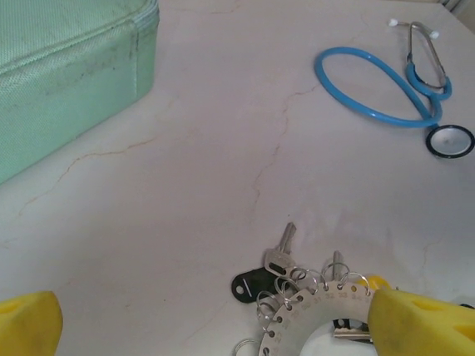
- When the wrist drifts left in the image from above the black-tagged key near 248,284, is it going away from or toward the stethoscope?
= away from
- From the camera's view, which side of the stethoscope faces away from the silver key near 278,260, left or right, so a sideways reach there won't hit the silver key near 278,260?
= right
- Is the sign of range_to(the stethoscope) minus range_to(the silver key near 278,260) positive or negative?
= positive
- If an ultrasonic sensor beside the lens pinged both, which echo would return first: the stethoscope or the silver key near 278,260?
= the silver key
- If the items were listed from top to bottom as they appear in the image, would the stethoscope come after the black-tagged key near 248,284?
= no
